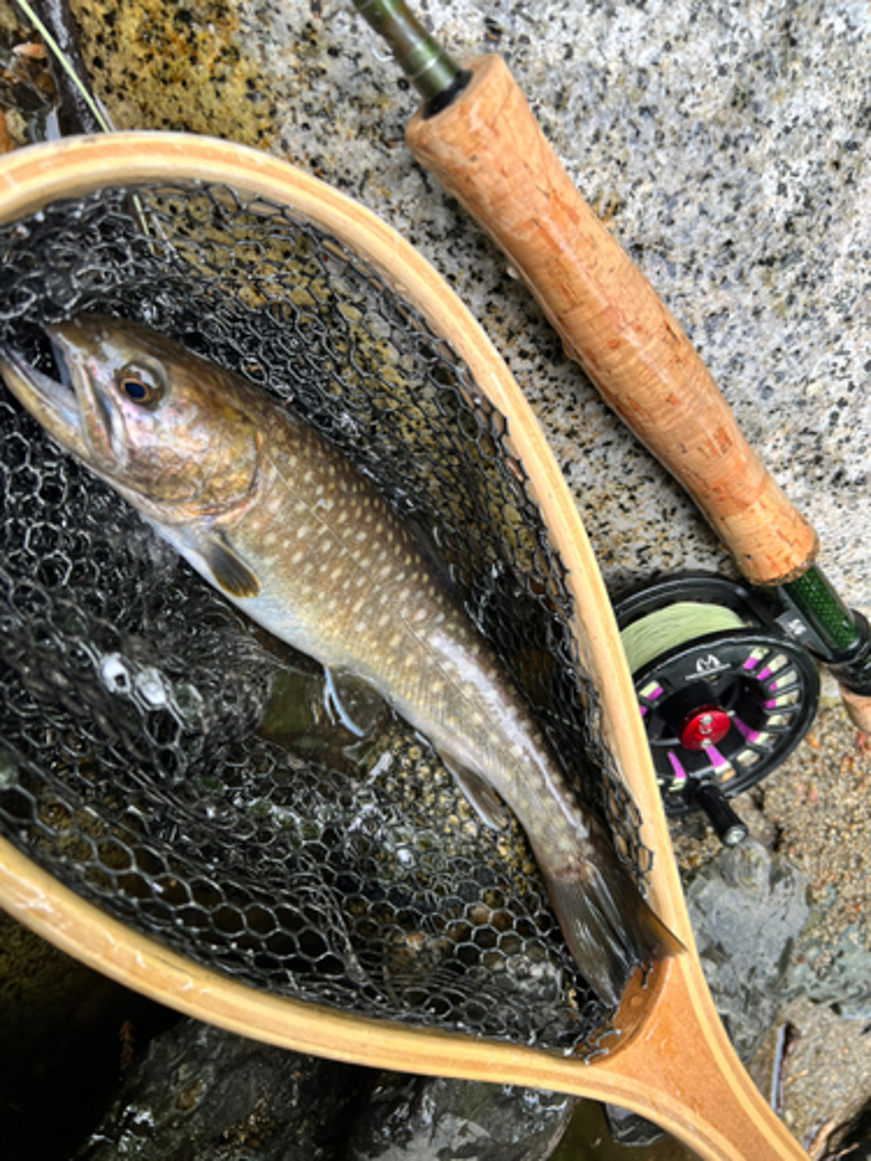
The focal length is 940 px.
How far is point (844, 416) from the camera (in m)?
0.308
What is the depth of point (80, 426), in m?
0.214
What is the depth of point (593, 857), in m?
0.261
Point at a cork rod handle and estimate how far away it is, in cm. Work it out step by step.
Pixel: (607, 316)
Opposite edges: (454, 103), (793, 577)
Apparent span = √((793 - 454)² + (577 - 103)²) = 583 px
Real span ≈ 14.7 cm
Distance = focal length · real span / apparent span = 940 · 14.7 / 583 = 23.7 cm
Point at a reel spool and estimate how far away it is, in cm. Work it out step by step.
Pixel: (714, 690)
Opposite edges: (693, 577), (742, 839)
Apparent span = √((742 - 693)² + (839 - 577)²) = 267 px
Real span ≈ 9.1 cm
Distance = focal length · real span / apparent span = 940 · 9.1 / 267 = 32.0 cm
